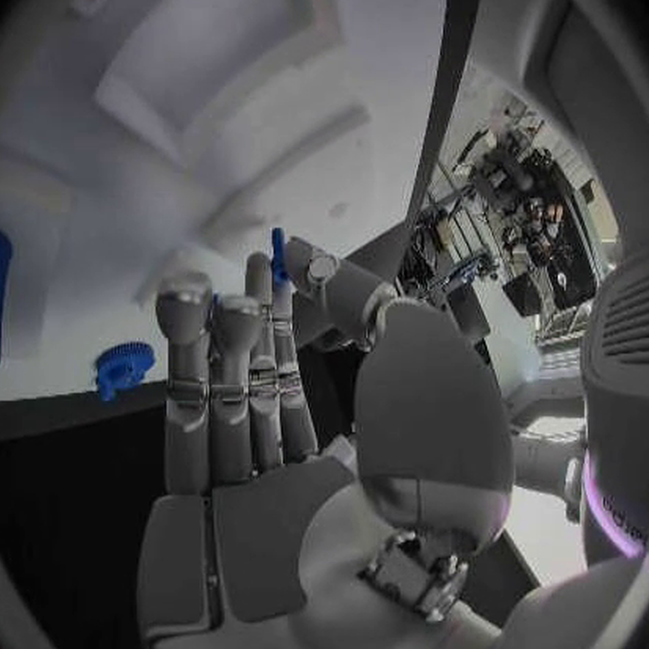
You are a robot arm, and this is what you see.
sensor-to-point [418, 123] distance	11.5 cm
excess range of point [505, 288] relative to point [451, 161]	77.2 cm
shallower of point [151, 307] and point [395, 184]	point [151, 307]
camera depth of point [183, 157]	7.0 cm
distance camera to point [324, 179]	12.8 cm
